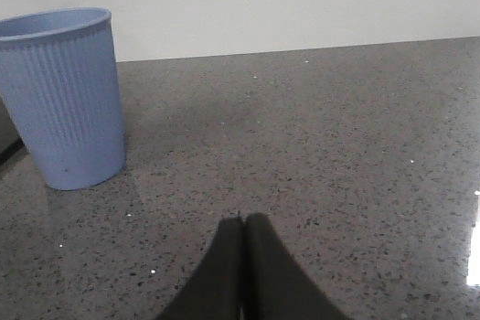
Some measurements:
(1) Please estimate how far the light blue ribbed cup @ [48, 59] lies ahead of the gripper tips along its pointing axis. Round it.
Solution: Roughly 6 in ahead of the tips.
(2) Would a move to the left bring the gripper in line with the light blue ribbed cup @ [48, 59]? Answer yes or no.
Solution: Yes.
